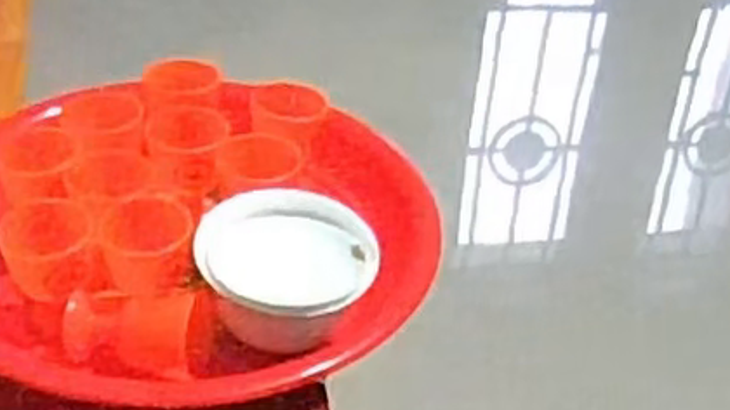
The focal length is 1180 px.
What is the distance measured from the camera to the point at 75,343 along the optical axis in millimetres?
532

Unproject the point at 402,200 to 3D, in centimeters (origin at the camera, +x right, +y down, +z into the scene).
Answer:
(2.0, -0.2, 62.2)

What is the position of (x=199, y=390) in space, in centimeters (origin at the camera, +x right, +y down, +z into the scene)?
(-7.4, 8.3, 52.7)

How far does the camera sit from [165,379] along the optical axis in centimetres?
52.7

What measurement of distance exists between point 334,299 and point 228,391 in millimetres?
63

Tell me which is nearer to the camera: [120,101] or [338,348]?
[338,348]

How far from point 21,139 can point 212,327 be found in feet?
0.447

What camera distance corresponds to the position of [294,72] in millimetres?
2826

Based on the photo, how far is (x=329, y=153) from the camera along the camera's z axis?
2.068 ft

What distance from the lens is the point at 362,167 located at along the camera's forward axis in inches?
24.97

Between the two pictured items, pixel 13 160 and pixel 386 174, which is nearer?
pixel 13 160

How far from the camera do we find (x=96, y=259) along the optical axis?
0.543 meters

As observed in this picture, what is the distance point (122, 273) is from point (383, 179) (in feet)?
0.515

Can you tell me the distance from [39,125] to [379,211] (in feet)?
0.578

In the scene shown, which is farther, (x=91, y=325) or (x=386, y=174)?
(x=386, y=174)

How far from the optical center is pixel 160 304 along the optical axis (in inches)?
20.89

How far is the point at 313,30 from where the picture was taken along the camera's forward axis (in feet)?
9.306

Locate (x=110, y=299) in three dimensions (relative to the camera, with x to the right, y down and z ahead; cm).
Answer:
(-11.5, 4.3, 53.4)

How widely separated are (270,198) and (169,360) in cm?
9.1

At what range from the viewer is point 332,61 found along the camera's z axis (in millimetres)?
2880

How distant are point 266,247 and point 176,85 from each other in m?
0.142
